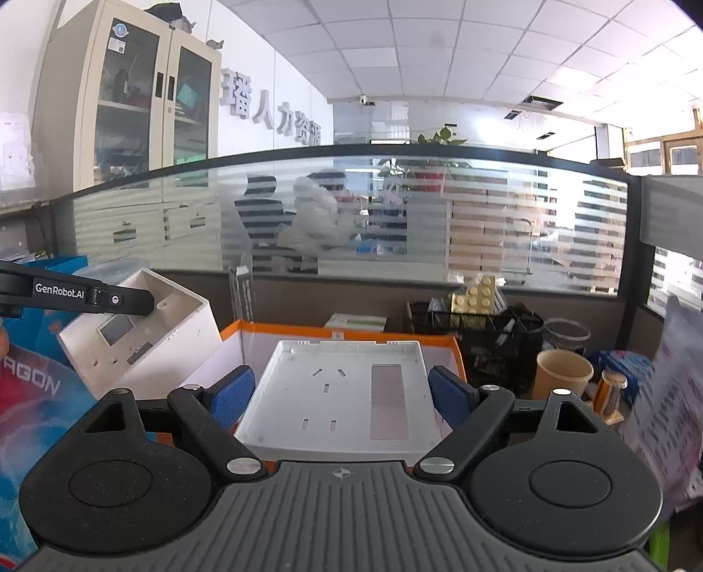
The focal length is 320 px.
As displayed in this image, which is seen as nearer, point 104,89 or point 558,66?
point 104,89

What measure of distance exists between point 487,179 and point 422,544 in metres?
0.500

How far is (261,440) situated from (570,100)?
5.073 metres

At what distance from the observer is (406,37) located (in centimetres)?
235.0

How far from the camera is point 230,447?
0.203ft

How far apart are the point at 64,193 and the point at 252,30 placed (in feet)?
7.988

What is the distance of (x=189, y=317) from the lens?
6.76 inches

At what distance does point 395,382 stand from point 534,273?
1.404 ft

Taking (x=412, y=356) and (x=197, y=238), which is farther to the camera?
(x=197, y=238)

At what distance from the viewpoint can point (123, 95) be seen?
2.703 ft

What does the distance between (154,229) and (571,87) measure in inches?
175.41

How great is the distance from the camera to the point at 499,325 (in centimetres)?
44.6

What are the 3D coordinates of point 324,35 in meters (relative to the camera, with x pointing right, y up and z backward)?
(-0.133, 2.379, -2.368)

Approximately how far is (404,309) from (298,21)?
2857mm

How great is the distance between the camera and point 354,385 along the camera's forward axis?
0.146 meters

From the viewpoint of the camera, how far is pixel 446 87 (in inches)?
142.18

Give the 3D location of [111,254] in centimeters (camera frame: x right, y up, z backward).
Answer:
(-56.6, 9.5, -67.2)

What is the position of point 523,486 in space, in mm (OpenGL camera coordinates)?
(34, -35, -45)

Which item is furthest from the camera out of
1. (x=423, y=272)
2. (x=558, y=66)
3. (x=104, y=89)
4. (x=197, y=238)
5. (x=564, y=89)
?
(x=564, y=89)

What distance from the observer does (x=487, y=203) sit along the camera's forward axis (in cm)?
44.9

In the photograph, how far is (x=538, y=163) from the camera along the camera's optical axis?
0.409 metres

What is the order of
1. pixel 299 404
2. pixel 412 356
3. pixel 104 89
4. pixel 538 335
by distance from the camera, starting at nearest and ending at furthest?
pixel 299 404
pixel 412 356
pixel 538 335
pixel 104 89

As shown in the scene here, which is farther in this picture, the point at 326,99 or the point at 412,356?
the point at 326,99
